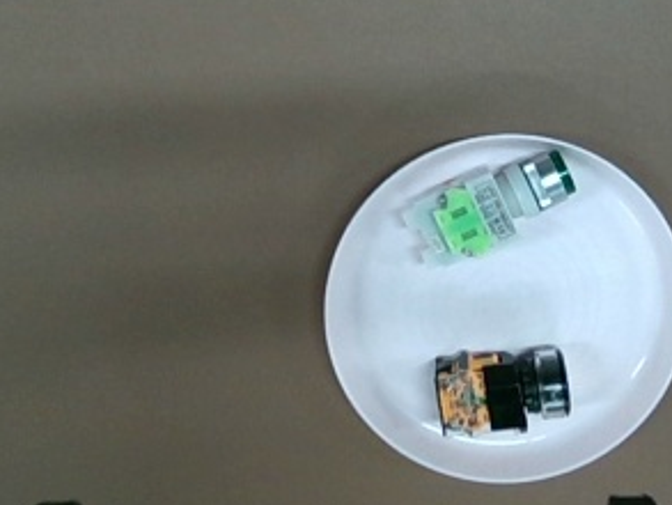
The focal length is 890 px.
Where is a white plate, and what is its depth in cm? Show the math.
Pixel: (590, 285)
Opposite edges: (506, 136), (506, 480)
Span in the image = 480 - 136 = 344 px
Real span ≈ 18.2 cm
Depth = focal length * real span / span in the image = 890 * 18.2 / 344 = 47.1 cm
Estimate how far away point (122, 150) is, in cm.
45.4
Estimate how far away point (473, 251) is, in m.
0.433
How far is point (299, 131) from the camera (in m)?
0.452
